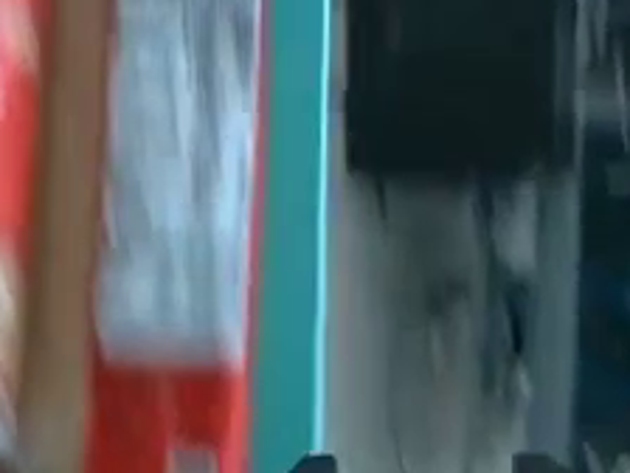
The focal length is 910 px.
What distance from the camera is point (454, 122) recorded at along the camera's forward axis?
2154 millimetres

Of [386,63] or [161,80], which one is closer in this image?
[161,80]

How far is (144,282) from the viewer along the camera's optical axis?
0.24 meters

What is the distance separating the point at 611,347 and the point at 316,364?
2.40 meters

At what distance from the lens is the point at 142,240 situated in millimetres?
244

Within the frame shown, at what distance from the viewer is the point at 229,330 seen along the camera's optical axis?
23.9 centimetres

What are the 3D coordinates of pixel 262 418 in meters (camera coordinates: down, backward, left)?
(0.048, -0.239, 0.014)

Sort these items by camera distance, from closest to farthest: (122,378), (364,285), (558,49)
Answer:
(122,378)
(558,49)
(364,285)

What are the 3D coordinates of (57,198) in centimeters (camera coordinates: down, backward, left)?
(-0.9, -24.1, 6.7)

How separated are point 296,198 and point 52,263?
67mm

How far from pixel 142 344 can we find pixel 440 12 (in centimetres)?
203.2

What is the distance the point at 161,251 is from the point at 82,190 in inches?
1.04

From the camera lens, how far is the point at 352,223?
2362 millimetres

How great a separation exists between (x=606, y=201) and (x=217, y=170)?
236.5cm

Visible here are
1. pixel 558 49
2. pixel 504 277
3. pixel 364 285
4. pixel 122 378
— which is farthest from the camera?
pixel 504 277

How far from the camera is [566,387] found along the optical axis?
7.835ft

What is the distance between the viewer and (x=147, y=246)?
0.24 meters

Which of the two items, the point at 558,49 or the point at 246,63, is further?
the point at 558,49

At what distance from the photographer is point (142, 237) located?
0.800 feet

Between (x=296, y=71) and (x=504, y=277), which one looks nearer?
(x=296, y=71)

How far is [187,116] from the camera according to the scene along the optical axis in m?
0.25

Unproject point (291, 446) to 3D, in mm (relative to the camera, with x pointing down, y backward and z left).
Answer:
(56, -239, 6)

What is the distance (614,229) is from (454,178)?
57.0 centimetres
